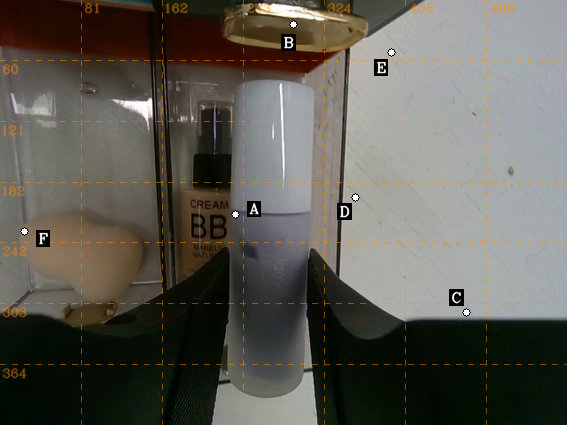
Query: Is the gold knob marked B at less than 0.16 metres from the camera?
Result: Yes.
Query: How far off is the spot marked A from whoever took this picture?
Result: Around 0.129 metres.
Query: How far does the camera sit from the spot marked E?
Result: Estimated at 0.221 metres.
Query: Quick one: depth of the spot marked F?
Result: The spot marked F sits about 0.164 metres away.
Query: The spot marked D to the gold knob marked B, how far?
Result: That's roughly 0.153 metres.
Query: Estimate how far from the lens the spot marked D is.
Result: The spot marked D sits about 0.232 metres away.
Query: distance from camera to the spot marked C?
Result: 0.273 metres or so.
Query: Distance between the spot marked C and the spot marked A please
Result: They're about 0.230 metres apart.
